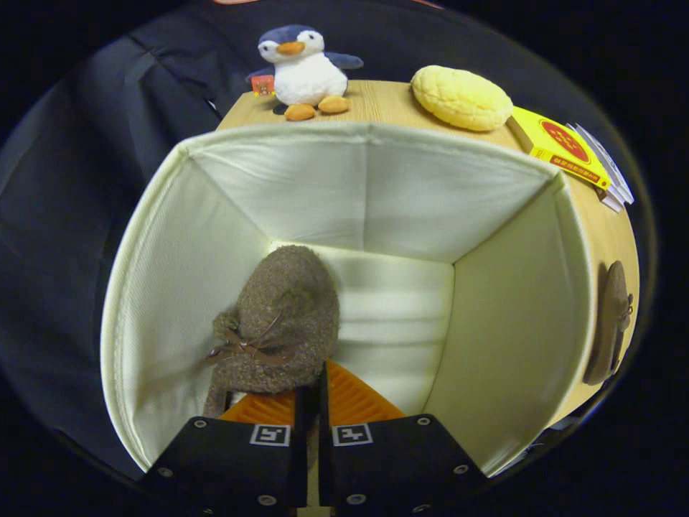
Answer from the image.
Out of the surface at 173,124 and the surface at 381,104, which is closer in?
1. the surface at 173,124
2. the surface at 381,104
2. the surface at 381,104
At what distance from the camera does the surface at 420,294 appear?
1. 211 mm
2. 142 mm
1. 211 mm
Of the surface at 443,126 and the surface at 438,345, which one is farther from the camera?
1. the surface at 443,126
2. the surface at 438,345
1. the surface at 443,126
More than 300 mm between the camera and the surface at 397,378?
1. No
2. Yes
1. No
